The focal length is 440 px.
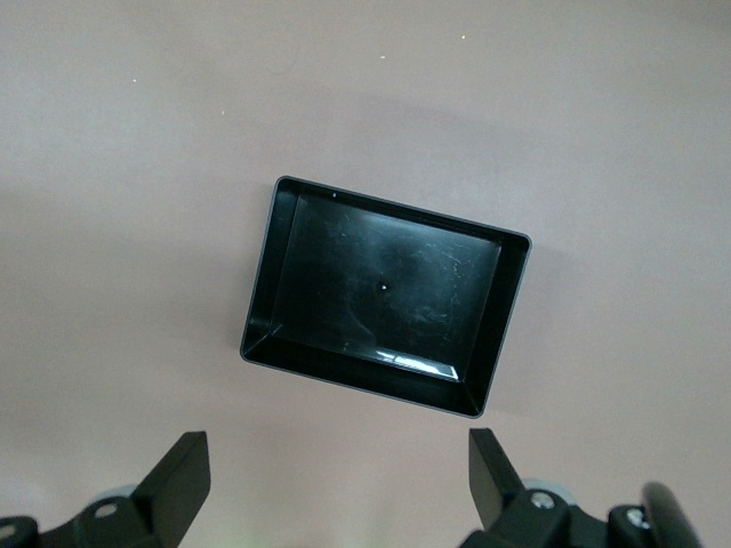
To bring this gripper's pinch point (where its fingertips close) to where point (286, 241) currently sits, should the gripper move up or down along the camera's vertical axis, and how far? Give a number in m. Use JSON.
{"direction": "up", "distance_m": 0.110}

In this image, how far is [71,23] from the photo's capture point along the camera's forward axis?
24.98 inches

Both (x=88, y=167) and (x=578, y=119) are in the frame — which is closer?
(x=578, y=119)

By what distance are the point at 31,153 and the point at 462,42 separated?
652 mm

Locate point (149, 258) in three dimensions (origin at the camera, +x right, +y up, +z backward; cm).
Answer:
(-33.3, 2.6, -66.7)

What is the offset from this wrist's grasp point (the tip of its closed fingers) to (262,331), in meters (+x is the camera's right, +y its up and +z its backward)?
(-0.141, -0.020, -0.467)

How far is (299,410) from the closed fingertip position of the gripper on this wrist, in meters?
0.55

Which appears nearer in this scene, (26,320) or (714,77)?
(714,77)

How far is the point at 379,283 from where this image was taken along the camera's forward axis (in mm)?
655

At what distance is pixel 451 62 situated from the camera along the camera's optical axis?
2.012 ft

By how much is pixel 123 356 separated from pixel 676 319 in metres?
0.83

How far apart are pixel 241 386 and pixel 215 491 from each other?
0.597 ft

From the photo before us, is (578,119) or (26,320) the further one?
(26,320)

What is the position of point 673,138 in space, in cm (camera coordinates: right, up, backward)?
(42.4, 19.1, -60.9)

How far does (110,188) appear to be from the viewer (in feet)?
2.16

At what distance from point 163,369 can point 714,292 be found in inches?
32.55

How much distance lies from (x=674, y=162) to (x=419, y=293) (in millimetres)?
400

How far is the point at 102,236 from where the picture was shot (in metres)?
0.67

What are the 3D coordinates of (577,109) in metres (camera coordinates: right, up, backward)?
(0.291, 0.233, -0.611)

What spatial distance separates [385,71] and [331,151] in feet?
0.44

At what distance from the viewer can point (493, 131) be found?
2.038 feet

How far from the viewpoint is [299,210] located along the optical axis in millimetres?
648

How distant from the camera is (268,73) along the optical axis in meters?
0.63

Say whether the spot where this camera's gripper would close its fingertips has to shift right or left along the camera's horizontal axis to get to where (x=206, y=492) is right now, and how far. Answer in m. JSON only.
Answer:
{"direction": "left", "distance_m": 0.043}

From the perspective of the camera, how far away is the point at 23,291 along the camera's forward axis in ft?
2.23
